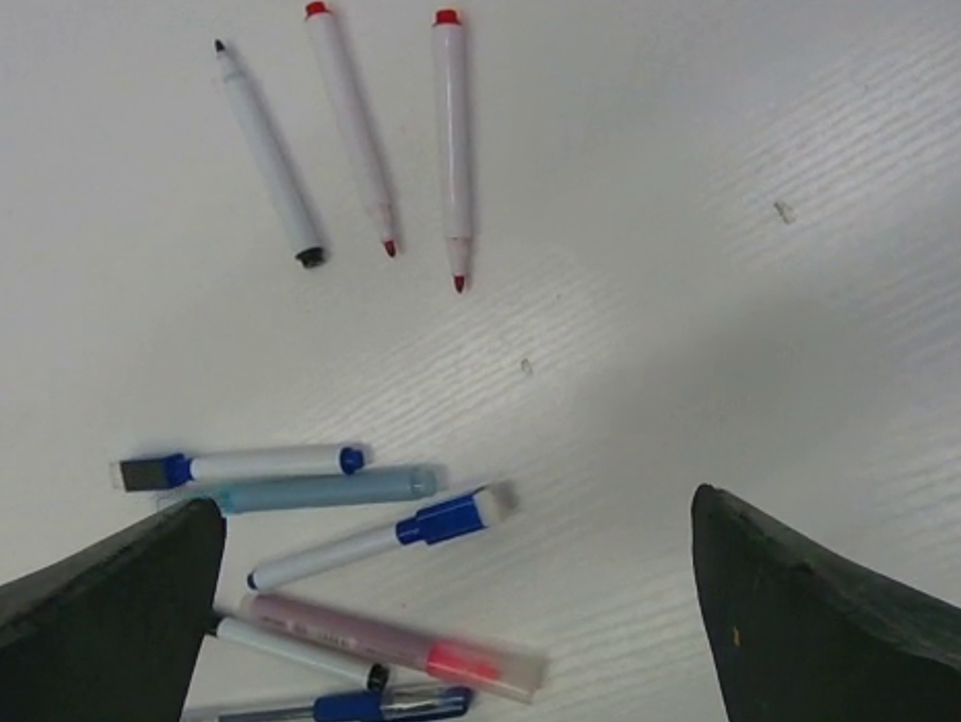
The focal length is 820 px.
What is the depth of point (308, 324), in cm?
29.4
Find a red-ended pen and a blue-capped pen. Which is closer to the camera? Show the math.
Red-ended pen: pixel (448, 34), depth ~ 25.8 cm
Blue-capped pen: pixel (417, 704), depth ~ 29.3 cm
Compare the depths: 25.8 < 29.3
Closer to the camera: red-ended pen
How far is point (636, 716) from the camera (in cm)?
27.3
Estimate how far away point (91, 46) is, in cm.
30.9
